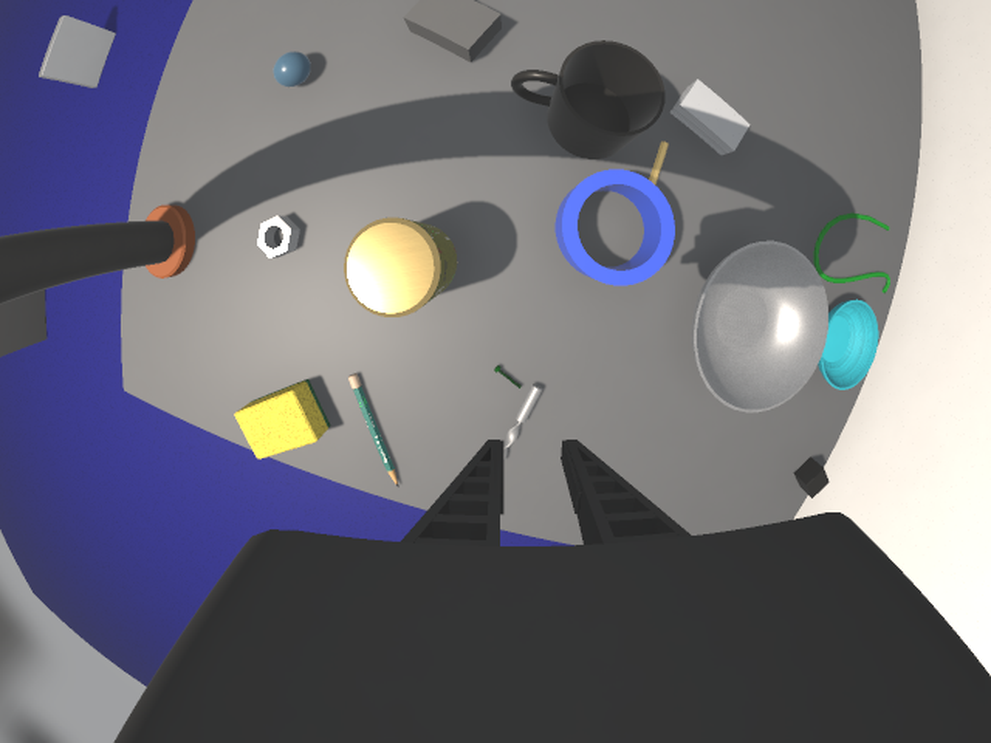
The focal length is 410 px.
Operator: does the driver bit near 658,161 fall within 20 centimeters of gripper tips
Return JSON.
Robot: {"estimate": false}
Operator: Homework: in the wrist camera image, how far above or below the gripper axis is the can (cm)? Return JSON. Positive means up.
Robot: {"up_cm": 4.5}
Operator: how far the pencil from gripper fingers
(in cm) Return JSON.
Robot: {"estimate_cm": 34.5}
Operator: Relative to the gripper, is the bowl near 759,325 on the left? Return JSON.
Robot: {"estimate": false}
Operator: Lateral offset, tool tip to the point at 332,89 (cm)? Return JSON. Use signs: + is right.
Robot: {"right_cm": -18.2}
Operator: Forward distance along the gripper's pointing direction, fingertips to the bowl near 759,325 (cm)? Return JSON.
Robot: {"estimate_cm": 28.5}
Operator: Side of the can with respect to the end effector: left or right? Return JSON.
Robot: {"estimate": "left"}
